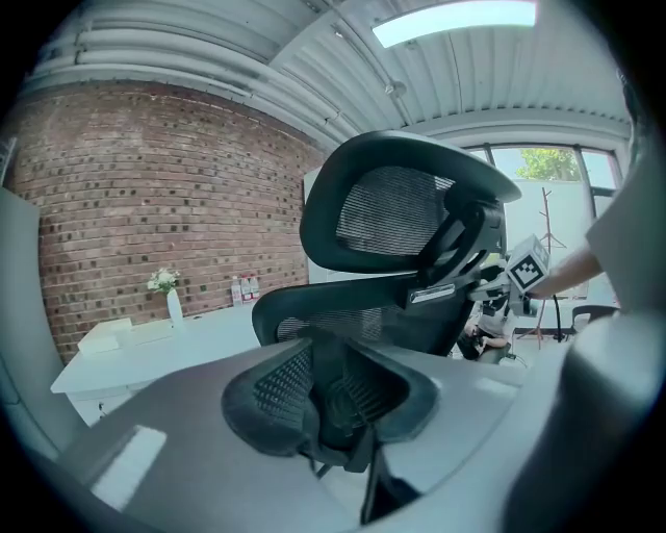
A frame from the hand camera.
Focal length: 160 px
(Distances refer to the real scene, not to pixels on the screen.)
The Euclidean distance from the spot at pixel (234, 268) to the spot at pixel (264, 282) measures 11.3 in.
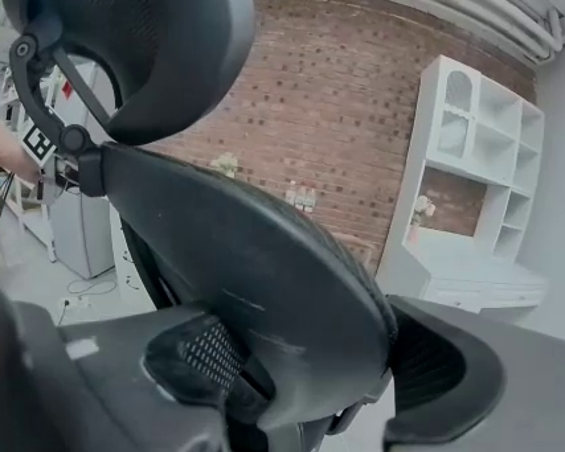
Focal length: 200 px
The Euclidean distance from the spot at pixel (199, 138) to the spot at pixel (212, 132) measures 4.7 in.
